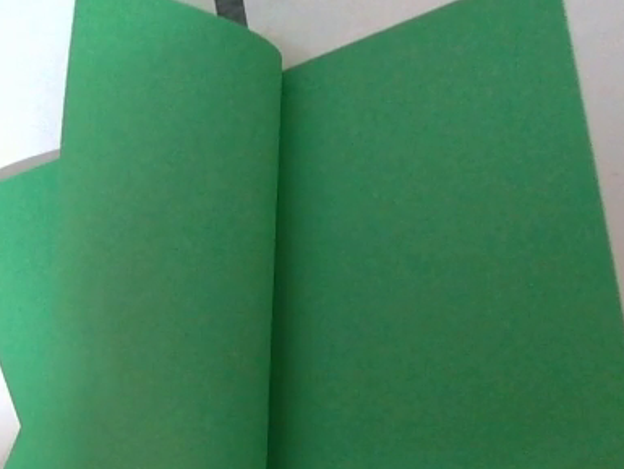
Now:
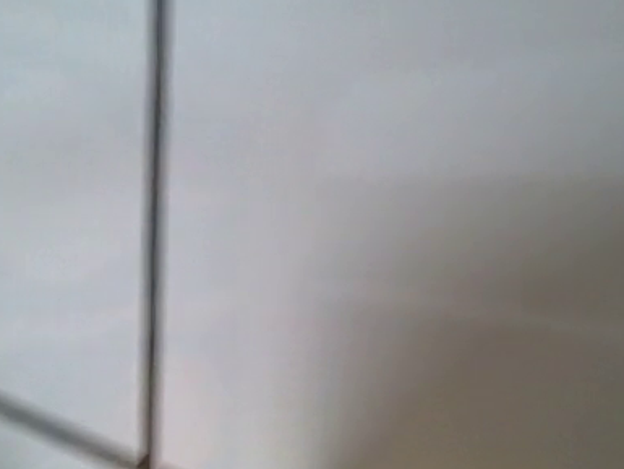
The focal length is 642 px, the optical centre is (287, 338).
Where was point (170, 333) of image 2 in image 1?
out of view
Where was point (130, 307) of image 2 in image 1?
out of view
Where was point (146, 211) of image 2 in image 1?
out of view
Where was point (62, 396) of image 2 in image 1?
out of view
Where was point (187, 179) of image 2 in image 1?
out of view
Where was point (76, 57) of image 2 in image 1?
out of view
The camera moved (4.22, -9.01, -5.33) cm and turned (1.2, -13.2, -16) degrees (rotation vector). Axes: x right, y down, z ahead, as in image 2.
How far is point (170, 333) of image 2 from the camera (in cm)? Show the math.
In image 1: out of view, so can't triangulate
Estimated depth: about 11.3 cm
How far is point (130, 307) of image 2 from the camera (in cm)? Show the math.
In image 1: out of view, so can't triangulate
Estimated depth: about 11.9 cm
